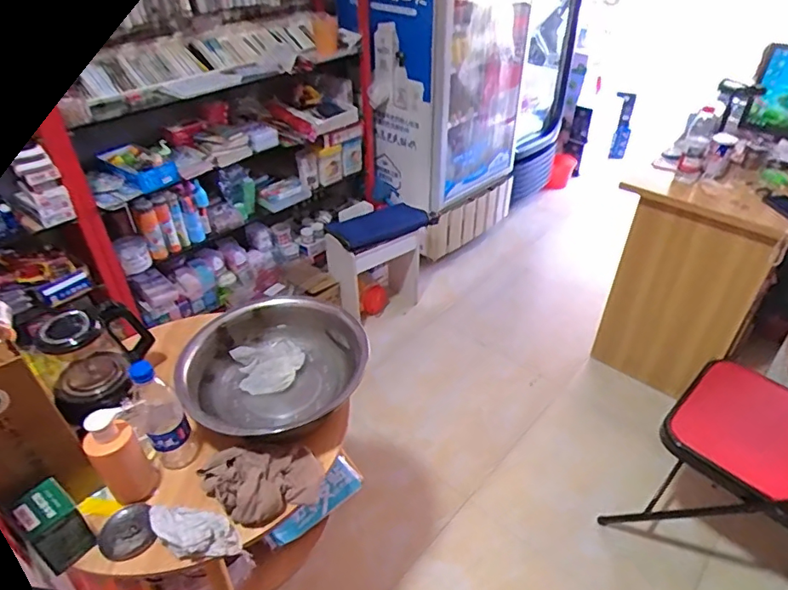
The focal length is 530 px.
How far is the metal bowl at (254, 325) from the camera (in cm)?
98.4
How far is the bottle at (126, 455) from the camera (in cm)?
80.4
